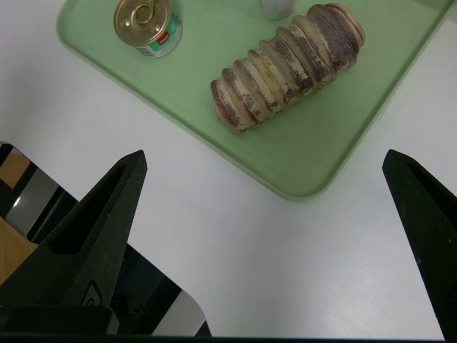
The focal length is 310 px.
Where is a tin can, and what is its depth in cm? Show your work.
Pixel: (146, 20)
Opposite edges: (114, 29), (181, 29)
Span in pixels = 181 − 114 = 67 px
Real span ≈ 7.0 cm
Distance from the camera = focal length × real span / span in pixels = 310 × 7.0 / 67 = 32.4 cm
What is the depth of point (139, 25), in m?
0.322
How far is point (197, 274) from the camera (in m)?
0.324
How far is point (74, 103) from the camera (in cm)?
37.6
